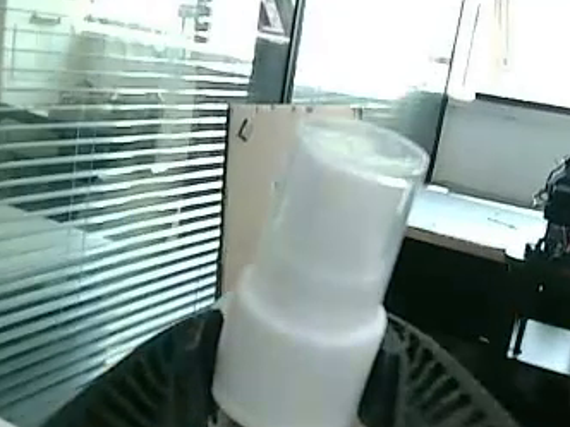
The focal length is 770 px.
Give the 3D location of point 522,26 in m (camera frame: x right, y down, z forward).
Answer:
(0.771, -0.607, 2.488)

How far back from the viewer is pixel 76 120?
107.4 cm

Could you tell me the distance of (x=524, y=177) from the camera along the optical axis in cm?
245.7

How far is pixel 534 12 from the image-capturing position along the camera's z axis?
246.7 centimetres

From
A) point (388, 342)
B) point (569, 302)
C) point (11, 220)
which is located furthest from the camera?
point (569, 302)

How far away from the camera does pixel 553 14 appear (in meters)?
2.44

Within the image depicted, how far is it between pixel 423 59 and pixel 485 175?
2.018ft

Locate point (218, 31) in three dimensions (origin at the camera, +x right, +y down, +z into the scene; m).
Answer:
(-0.110, -0.303, 1.288)

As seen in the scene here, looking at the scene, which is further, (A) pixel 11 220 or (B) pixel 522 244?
(B) pixel 522 244

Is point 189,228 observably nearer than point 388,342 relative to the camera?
No

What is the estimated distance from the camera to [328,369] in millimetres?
123

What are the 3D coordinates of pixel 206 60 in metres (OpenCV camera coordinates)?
(-0.129, -0.252, 1.280)

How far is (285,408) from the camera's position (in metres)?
0.12

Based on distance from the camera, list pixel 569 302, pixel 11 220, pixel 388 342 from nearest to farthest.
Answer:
pixel 388 342 → pixel 11 220 → pixel 569 302

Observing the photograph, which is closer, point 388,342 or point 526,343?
point 388,342

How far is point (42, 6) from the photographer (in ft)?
3.22

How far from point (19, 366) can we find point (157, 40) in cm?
51.1

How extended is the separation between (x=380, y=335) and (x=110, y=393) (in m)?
0.04

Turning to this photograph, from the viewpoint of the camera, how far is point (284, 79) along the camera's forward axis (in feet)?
4.89

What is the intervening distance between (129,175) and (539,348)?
0.93 meters

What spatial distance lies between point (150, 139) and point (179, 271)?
0.816 ft

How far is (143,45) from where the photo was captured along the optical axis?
1.15 m

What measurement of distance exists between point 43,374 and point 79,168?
301 mm
